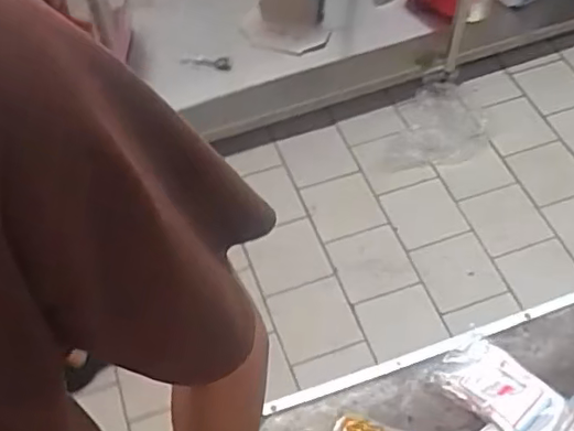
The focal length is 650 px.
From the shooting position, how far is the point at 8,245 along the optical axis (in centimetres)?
20.8

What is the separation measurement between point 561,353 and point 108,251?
26.45 inches

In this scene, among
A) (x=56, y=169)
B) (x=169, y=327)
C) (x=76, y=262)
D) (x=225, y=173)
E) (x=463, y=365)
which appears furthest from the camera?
(x=463, y=365)

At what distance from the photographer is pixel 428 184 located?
5.946ft

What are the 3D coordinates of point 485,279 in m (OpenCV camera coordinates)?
(0.510, 0.166, 1.663)

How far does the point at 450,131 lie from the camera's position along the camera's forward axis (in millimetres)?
1903

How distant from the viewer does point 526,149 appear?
1904mm

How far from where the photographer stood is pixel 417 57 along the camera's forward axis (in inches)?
79.02

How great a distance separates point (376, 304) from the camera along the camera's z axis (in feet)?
5.522

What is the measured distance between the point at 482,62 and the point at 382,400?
156.2 cm

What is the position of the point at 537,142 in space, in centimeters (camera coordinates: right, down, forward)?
(73.4, -21.1, 191.3)

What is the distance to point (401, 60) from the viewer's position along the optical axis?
1.927 meters

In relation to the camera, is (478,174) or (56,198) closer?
(56,198)

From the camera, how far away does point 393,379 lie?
72.5cm

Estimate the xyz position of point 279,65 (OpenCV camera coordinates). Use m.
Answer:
(-0.022, -0.443, 1.954)

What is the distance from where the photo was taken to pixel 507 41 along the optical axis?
1990 millimetres

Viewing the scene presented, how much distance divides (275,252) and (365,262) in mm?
247

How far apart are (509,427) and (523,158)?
1.349 metres

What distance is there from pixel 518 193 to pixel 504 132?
0.198m

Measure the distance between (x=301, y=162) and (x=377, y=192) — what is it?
24.7 centimetres

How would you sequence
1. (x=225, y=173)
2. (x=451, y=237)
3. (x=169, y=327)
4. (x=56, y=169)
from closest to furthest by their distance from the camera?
(x=56, y=169), (x=169, y=327), (x=225, y=173), (x=451, y=237)

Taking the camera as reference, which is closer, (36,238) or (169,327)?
(36,238)

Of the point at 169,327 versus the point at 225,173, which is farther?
the point at 225,173
